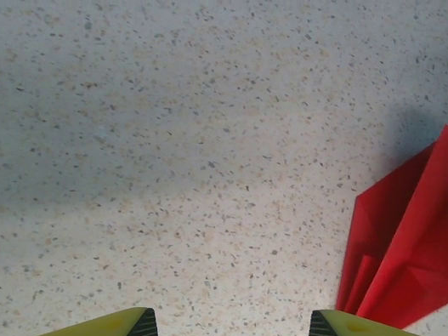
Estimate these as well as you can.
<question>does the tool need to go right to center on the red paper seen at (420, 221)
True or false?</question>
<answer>True</answer>
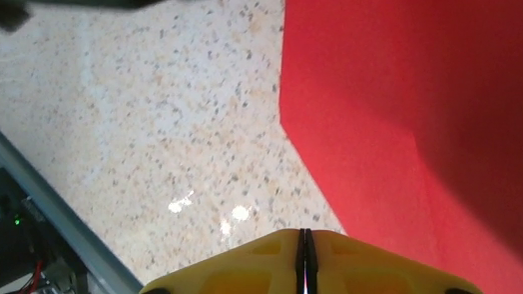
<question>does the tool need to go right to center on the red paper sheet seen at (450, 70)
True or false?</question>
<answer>True</answer>
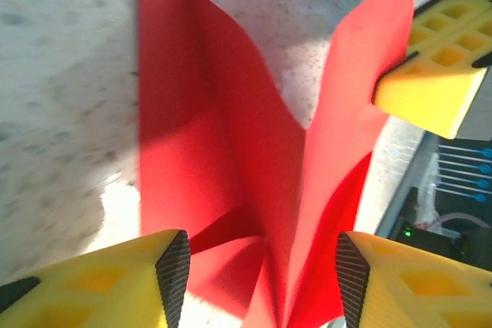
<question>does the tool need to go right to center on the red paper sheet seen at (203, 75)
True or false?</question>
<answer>False</answer>
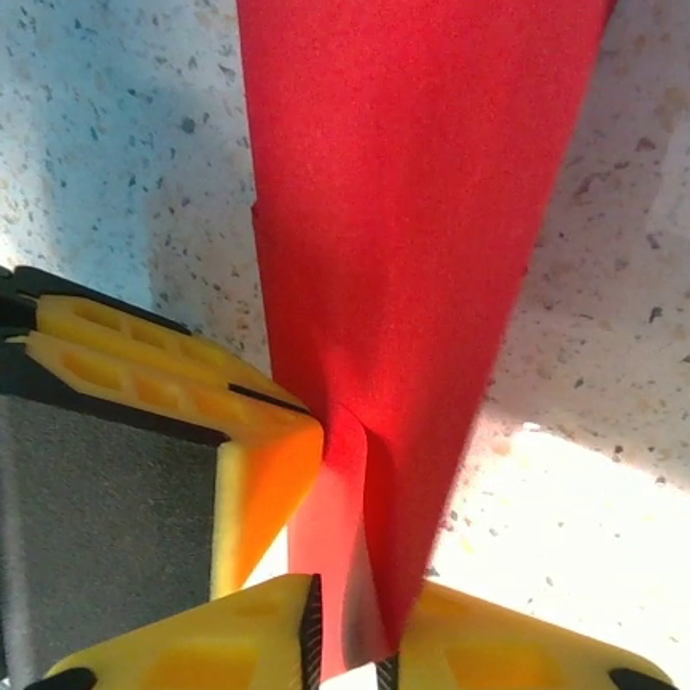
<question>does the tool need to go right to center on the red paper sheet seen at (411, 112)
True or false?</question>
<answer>True</answer>
